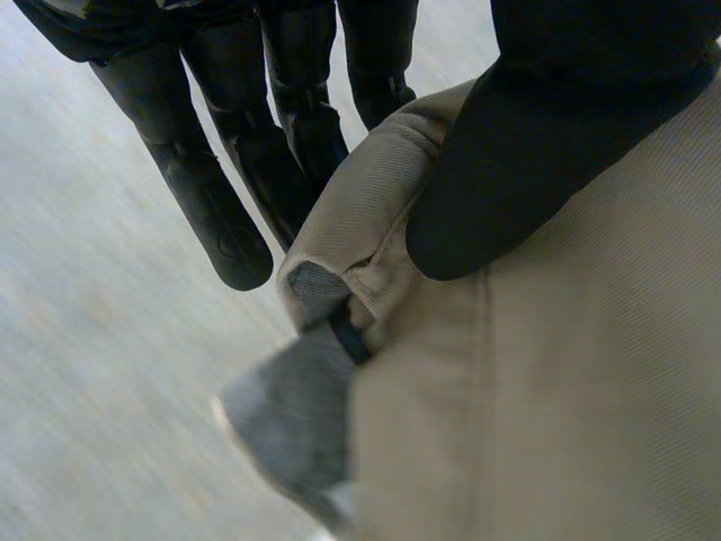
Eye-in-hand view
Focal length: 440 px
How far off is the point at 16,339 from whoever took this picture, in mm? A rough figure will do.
The camera is 512 mm from the point at 16,339.

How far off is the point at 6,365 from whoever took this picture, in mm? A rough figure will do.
The camera is 507 mm from the point at 6,365.

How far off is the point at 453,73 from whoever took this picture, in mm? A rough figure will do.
The camera is 690 mm from the point at 453,73.

